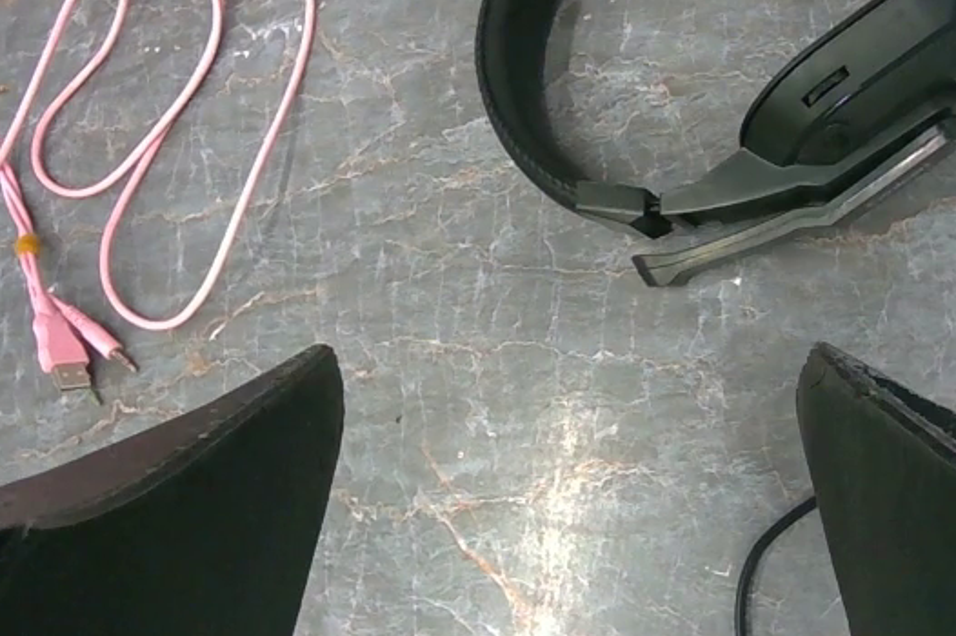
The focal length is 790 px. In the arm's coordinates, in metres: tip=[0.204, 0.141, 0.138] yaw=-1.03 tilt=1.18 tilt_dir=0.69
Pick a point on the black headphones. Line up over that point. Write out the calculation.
Black headphones: at (851, 122)
Spot straight below the gripper: (700, 418)
Offset right in the image ≈ 0.056 m
Offset up in the image ≈ 0.075 m
Image right, in the arm's axes = (cos(yaw), sin(yaw)) = (cos(-1.03), sin(-1.03)) = (0.515, -0.857)
Image up, in the arm's axes = (-sin(yaw), cos(yaw)) = (0.857, 0.515)
Move = offset right × image right + offset up × image up = 0.056 × (0.515, -0.857) + 0.075 × (0.857, 0.515) = (0.093, -0.009) m
Target = tip + move = (0.204, 0.141) + (0.093, -0.009) = (0.297, 0.132) m
Distance to move = √(0.093² + (-0.009)²) = 0.093 m
Already lined up (within 0.02 m)? 0.093 ≥ 0.02, so no
